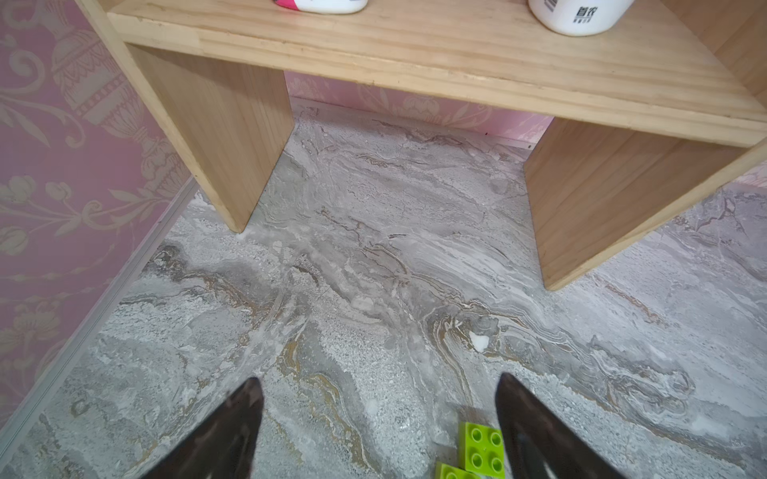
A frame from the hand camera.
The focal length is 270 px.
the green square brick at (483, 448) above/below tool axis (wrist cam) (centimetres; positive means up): -16
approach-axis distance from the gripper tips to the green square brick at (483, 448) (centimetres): 6
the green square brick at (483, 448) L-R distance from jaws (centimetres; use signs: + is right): 8
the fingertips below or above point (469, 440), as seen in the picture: above
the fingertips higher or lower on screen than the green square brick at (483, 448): higher
